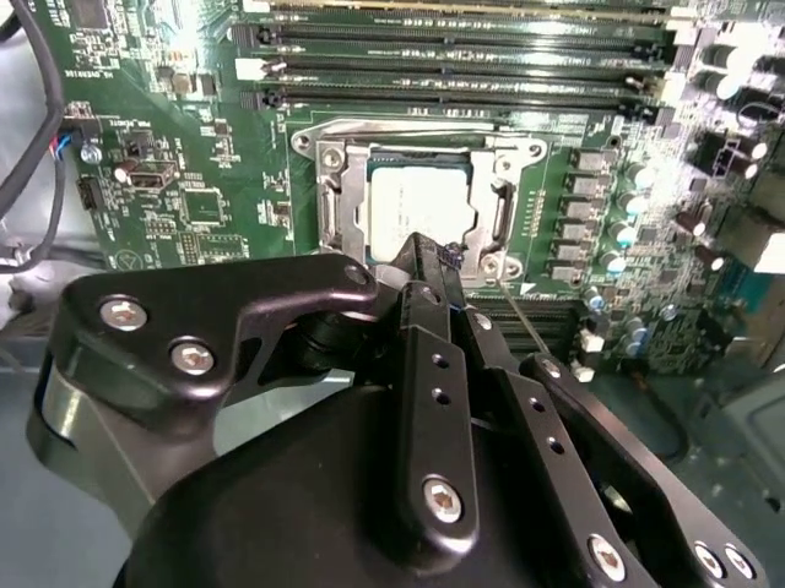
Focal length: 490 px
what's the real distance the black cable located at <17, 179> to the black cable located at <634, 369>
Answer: Approximately 28.5 centimetres.
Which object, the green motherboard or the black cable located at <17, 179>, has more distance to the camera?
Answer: The green motherboard.
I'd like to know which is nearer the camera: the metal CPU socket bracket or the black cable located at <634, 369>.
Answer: The metal CPU socket bracket.
